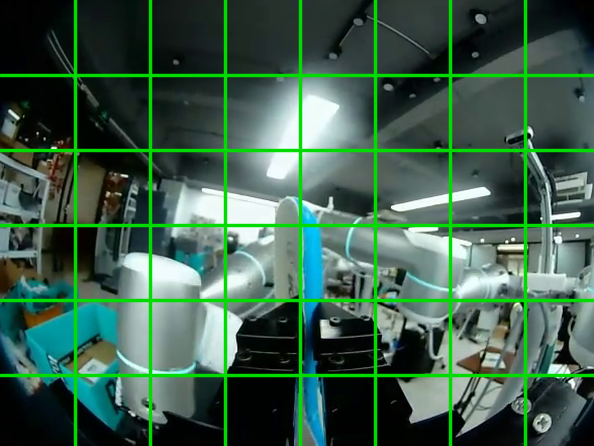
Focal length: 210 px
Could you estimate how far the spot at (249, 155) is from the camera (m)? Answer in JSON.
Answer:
{"value_m": 4.07}
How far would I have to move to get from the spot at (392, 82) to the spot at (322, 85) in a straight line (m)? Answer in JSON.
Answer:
{"value_m": 0.80}
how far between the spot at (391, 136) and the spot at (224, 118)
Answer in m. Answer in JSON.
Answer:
{"value_m": 2.47}
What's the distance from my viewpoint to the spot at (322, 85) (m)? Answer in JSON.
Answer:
{"value_m": 2.09}
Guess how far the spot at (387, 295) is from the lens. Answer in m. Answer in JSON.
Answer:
{"value_m": 2.21}
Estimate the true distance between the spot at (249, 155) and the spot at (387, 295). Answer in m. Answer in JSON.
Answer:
{"value_m": 3.51}
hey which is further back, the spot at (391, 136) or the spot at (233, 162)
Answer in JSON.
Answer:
{"value": "spot at (233, 162)"}
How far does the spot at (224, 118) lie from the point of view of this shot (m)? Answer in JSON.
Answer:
{"value_m": 2.96}
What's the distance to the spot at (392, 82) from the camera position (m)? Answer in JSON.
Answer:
{"value_m": 1.76}
